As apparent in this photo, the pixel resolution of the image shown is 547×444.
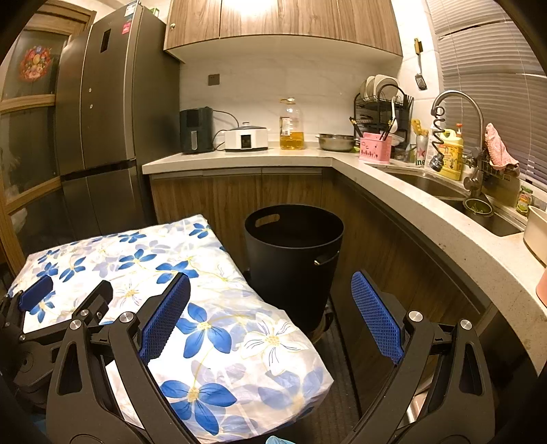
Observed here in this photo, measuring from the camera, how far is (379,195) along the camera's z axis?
49.0 cm

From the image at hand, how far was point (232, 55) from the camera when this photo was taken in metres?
1.157

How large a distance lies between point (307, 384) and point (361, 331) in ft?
1.785

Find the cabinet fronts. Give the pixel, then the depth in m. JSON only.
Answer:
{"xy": [239, 191], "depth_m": 1.009}

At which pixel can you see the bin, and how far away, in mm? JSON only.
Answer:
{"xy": [294, 253], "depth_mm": 360}

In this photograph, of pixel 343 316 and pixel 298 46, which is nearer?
pixel 343 316

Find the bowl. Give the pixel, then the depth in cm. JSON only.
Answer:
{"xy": [337, 142], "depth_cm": 120.2}

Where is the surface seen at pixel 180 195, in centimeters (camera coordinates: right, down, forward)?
(-47.0, -11.6, 101.3)

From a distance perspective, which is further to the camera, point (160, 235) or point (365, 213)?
point (365, 213)

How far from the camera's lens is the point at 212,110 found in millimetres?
1217

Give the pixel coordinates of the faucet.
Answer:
(482, 126)

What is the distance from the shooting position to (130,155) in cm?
81.9

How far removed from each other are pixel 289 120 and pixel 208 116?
0.523 meters

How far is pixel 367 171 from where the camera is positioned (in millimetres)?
607

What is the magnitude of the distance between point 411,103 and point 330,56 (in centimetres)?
69.1

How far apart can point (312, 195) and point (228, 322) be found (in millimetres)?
825

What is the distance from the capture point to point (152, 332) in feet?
0.221

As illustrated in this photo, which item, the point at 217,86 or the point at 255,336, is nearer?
the point at 255,336

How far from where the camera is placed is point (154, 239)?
1.762 feet

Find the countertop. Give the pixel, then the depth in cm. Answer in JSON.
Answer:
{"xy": [444, 225], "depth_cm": 25.0}

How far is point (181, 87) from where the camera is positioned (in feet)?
4.076

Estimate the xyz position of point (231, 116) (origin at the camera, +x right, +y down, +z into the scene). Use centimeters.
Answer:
(-28.2, -71.8, 134.4)
